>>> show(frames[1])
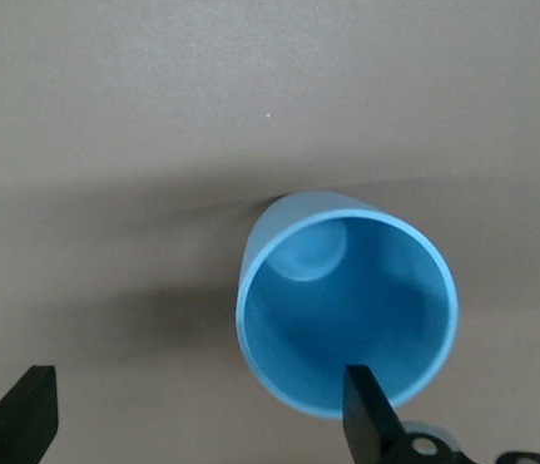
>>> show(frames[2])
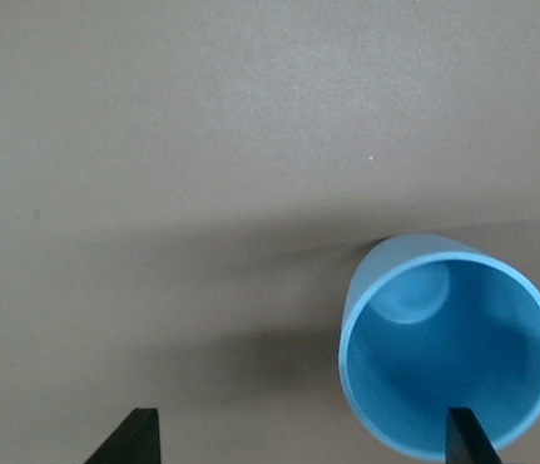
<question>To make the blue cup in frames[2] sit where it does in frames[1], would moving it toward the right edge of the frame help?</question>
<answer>no</answer>
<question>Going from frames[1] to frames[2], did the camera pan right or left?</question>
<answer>left</answer>
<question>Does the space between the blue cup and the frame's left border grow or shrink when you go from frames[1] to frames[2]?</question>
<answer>grow</answer>
